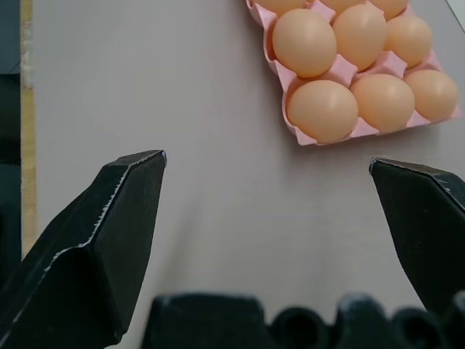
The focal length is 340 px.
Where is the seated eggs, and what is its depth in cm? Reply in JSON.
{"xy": [306, 43], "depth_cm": 21.0}
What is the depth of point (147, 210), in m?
0.086
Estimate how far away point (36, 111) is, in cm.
21.1
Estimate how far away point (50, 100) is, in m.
0.217
